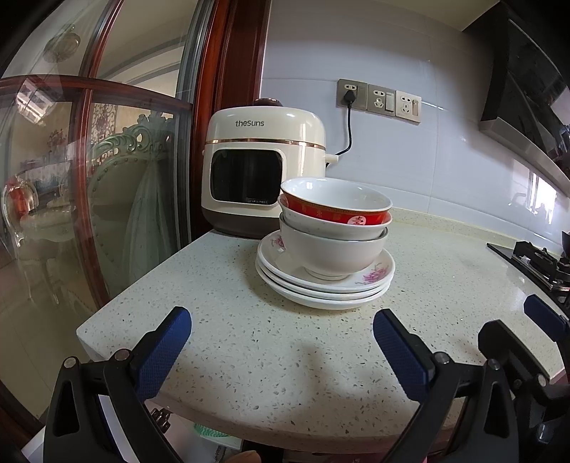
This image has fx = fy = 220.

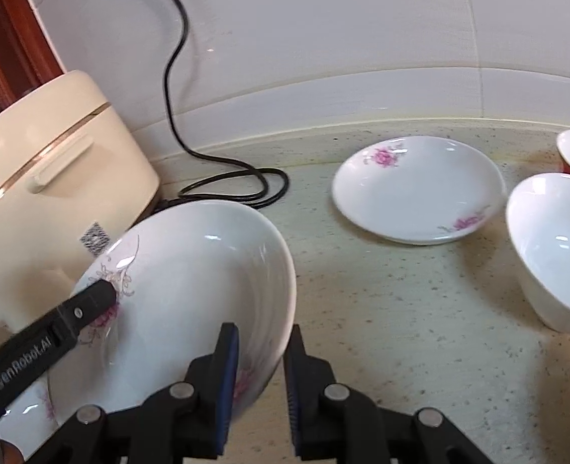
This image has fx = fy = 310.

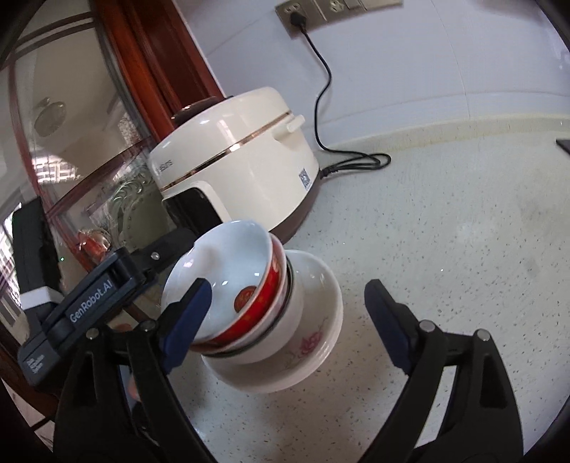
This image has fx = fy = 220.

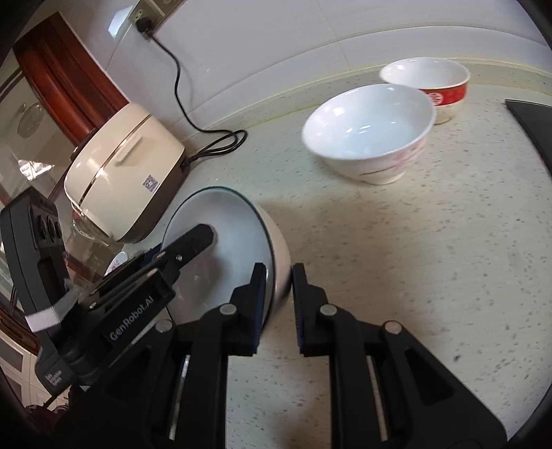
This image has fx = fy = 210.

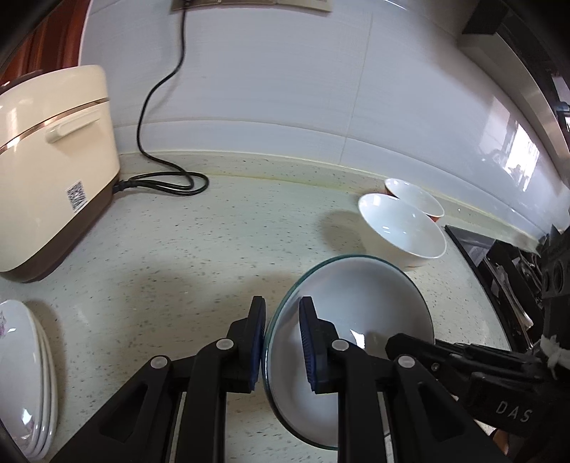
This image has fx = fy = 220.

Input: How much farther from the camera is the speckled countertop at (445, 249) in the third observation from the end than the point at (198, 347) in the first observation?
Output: 1.5in
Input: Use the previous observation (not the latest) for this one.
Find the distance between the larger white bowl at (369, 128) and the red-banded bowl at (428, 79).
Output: 4.9in
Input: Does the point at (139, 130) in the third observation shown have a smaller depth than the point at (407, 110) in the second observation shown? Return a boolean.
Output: false
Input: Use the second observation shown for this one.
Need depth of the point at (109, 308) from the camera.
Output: 6.2in
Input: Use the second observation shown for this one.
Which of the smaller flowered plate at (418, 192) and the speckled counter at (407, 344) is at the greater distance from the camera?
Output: the smaller flowered plate
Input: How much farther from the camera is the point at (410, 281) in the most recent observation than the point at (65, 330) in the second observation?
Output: 1.2in
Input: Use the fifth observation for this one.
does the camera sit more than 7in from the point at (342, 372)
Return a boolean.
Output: false
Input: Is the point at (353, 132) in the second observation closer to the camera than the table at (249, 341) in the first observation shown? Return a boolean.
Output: false
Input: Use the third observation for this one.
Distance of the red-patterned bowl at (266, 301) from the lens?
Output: 4.9in
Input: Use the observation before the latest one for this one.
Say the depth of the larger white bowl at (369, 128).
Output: 7.1in
